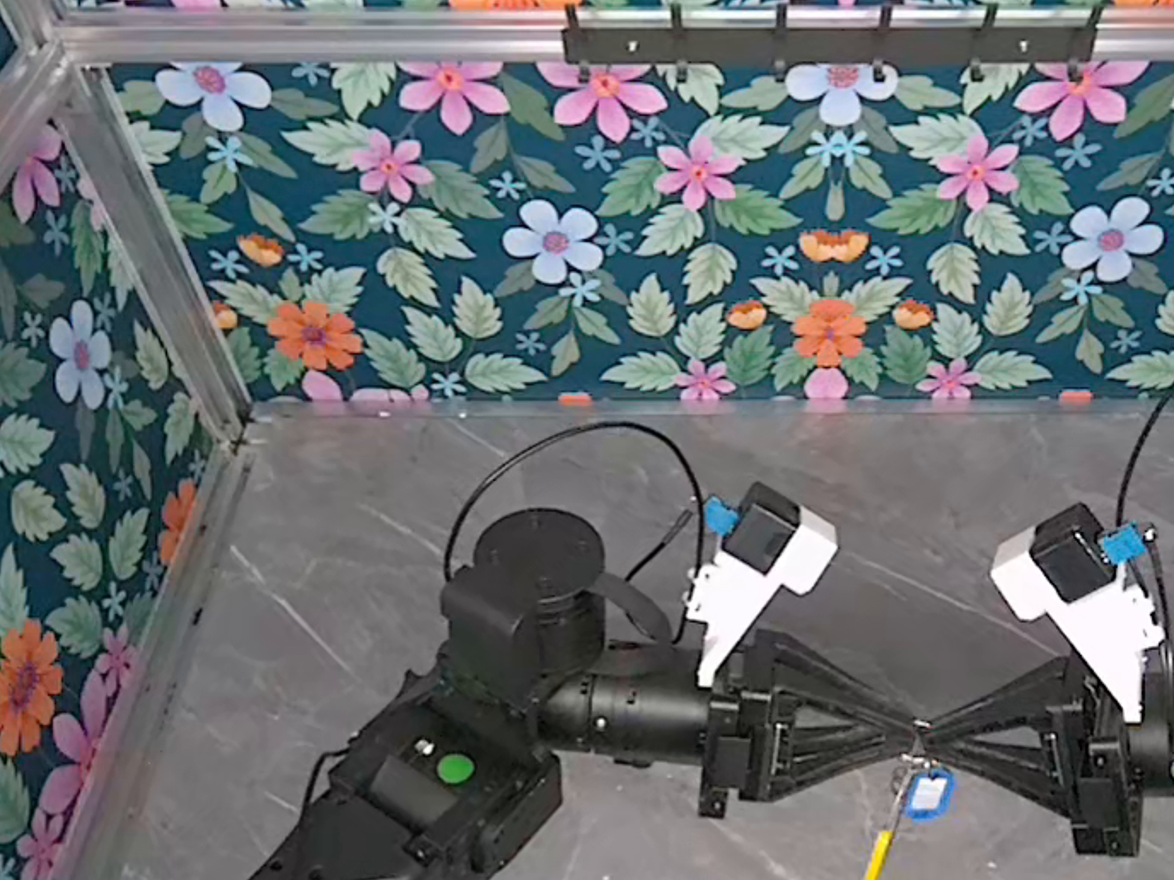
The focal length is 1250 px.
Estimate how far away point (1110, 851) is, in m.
0.552
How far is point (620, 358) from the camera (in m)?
1.228
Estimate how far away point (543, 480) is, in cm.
117.8
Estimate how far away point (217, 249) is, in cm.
113.2
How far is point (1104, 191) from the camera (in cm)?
109.3
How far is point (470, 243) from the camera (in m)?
1.117
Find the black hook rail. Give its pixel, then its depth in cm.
(987, 41), 93.3 cm
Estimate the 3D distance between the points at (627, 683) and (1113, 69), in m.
0.690
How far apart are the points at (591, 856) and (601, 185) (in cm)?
56.1
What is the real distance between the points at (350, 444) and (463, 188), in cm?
29.1
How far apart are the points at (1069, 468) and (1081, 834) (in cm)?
69.0
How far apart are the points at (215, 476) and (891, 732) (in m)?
0.894
